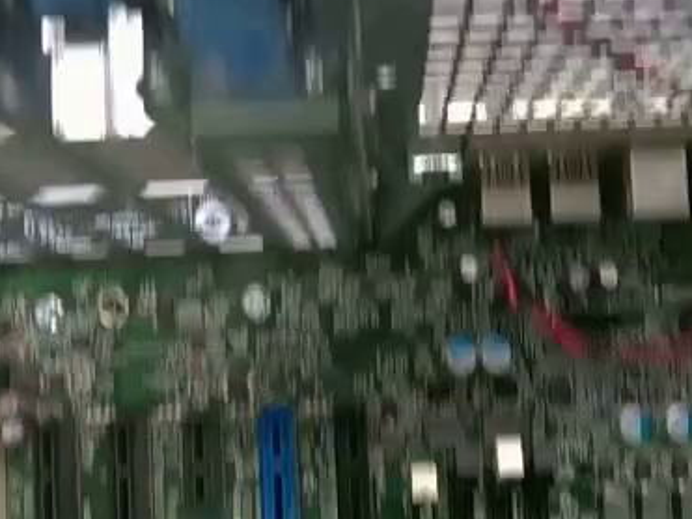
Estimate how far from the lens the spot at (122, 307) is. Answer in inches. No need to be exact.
8 inches
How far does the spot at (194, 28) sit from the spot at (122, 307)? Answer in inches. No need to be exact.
5 inches
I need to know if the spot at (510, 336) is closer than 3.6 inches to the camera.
nope
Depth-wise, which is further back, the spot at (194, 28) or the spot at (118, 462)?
the spot at (118, 462)
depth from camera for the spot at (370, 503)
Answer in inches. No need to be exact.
8 inches
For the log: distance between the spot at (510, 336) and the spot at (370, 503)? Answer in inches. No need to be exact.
2 inches
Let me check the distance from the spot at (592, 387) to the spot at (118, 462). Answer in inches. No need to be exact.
5 inches
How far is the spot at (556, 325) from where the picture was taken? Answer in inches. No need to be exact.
8 inches
